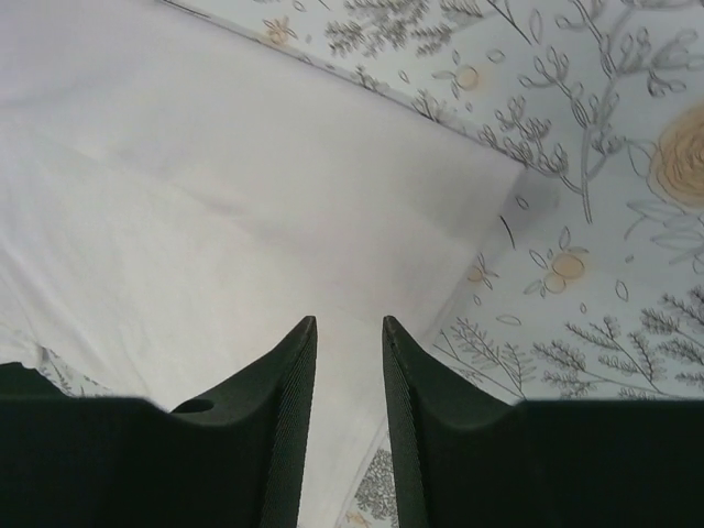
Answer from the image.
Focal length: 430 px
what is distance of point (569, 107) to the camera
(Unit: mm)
170 millimetres
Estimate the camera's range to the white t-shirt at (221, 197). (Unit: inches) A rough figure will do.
10 inches
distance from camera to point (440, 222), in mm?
210 millimetres
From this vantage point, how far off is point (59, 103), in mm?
291 millimetres
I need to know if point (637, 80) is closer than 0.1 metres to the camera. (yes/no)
no
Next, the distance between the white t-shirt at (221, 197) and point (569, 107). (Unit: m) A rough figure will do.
0.19 metres
